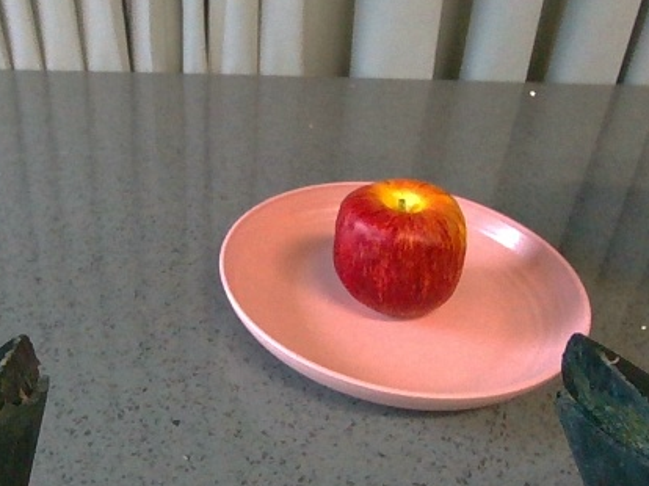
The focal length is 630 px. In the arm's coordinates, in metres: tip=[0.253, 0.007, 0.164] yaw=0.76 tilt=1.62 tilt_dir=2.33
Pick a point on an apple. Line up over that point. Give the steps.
Apple: at (402, 246)
Where the gripper would land: below the image
Offset right in the image ≈ 0.077 m
Offset up in the image ≈ 0.178 m
Image right, in the arm's axes = (cos(yaw), sin(yaw)) = (cos(0.76), sin(0.76)) = (0.725, 0.689)
Image up, in the arm's axes = (-sin(yaw), cos(yaw)) = (-0.689, 0.725)
Move = offset right × image right + offset up × image up = 0.077 × (0.725, 0.689) + 0.178 × (-0.689, 0.725) = (-0.067, 0.182) m
Goal = tip + move = (0.253, 0.007) + (-0.067, 0.182) = (0.186, 0.189) m
Distance to move = √((-0.067)² + 0.182²) = 0.194 m
Lined up already (within 0.02 m)? 0.194 ≥ 0.02, so no
